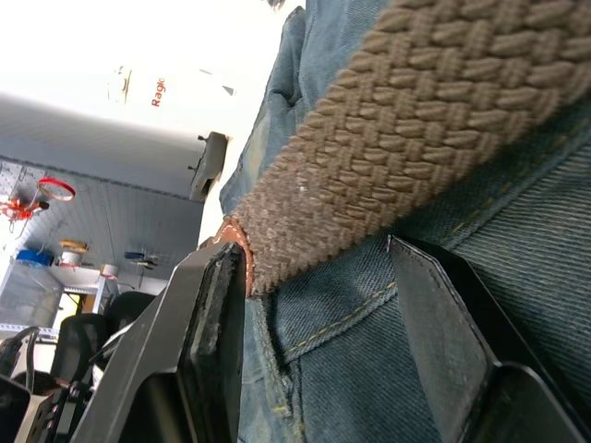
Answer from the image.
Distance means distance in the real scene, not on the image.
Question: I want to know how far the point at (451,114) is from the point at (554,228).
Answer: roughly 3.2 centimetres

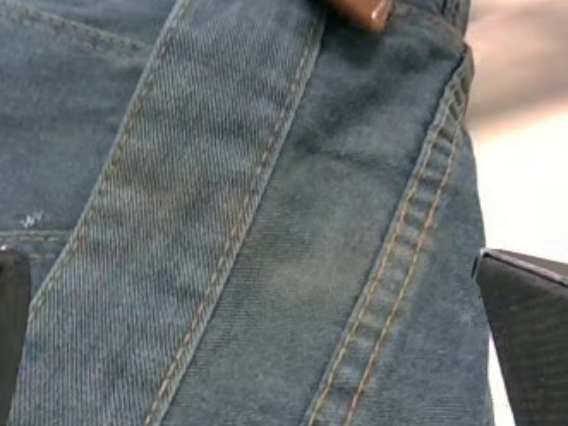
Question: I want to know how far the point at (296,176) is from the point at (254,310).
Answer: roughly 5.1 centimetres

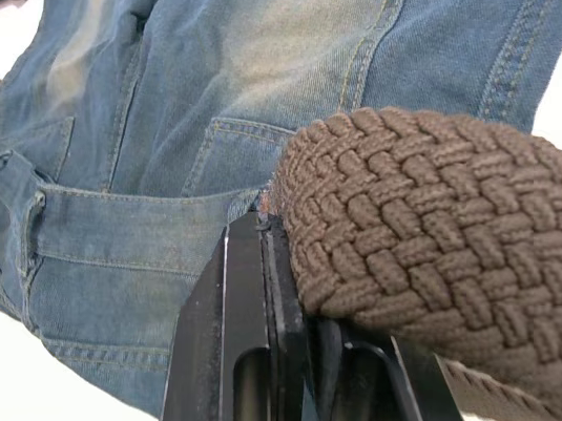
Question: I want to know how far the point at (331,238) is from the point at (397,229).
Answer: roughly 1.0 centimetres

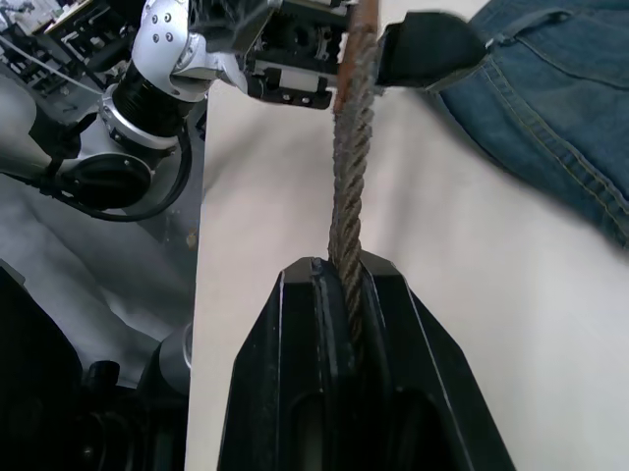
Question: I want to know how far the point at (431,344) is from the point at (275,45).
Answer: roughly 16.6 centimetres

